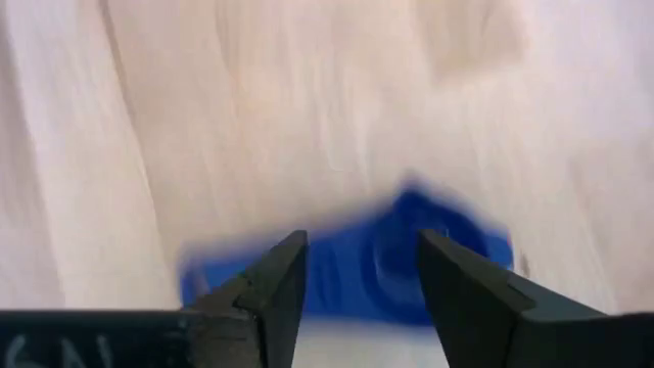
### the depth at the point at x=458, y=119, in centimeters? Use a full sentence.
The point at x=458, y=119 lies at roughly 14.8 cm from the camera.

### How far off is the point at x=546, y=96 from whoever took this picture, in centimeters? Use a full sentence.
The distance between the camera and the point at x=546, y=96 comes out to 14.9 cm.

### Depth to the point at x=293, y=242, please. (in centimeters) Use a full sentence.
In camera coordinates, the point at x=293, y=242 has a depth of 9.3 cm.

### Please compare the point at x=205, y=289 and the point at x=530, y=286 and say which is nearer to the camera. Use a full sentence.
Of the point at x=205, y=289 and the point at x=530, y=286, the one in front from the camera's view is the point at x=530, y=286.

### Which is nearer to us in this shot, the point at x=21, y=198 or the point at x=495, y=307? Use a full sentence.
In the depth comparison of the point at x=21, y=198 and the point at x=495, y=307, the closer one is the point at x=495, y=307.

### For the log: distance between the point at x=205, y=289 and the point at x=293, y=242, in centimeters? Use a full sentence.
The vector from the point at x=205, y=289 to the point at x=293, y=242 has a length of 7.0 cm.

